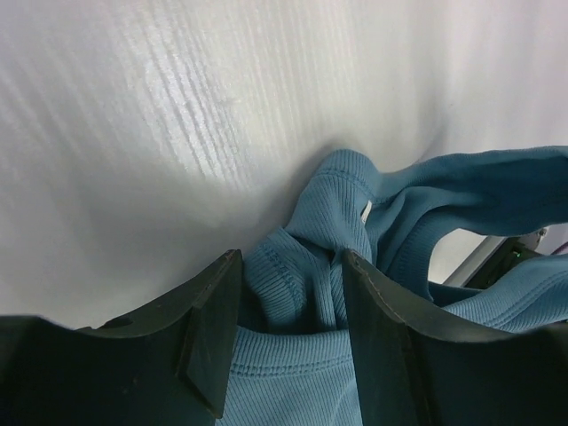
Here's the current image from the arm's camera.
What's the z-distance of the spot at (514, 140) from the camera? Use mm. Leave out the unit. 323
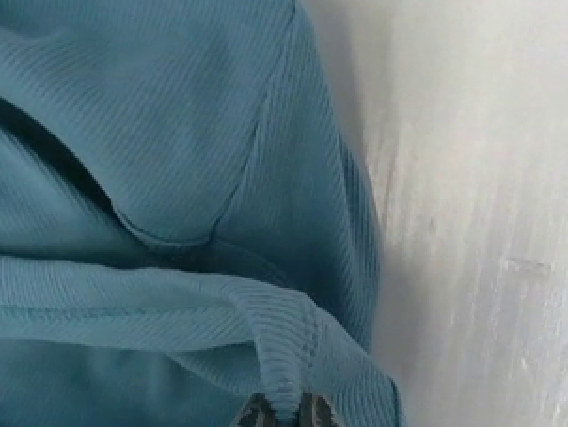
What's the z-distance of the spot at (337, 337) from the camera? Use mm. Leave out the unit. 163
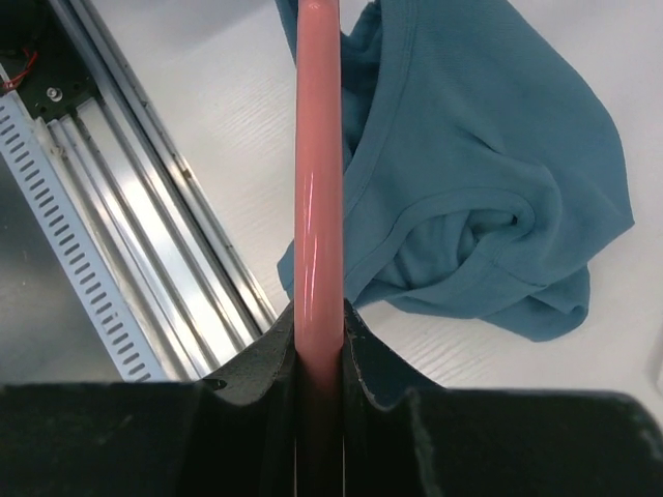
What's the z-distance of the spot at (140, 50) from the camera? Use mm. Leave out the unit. 393
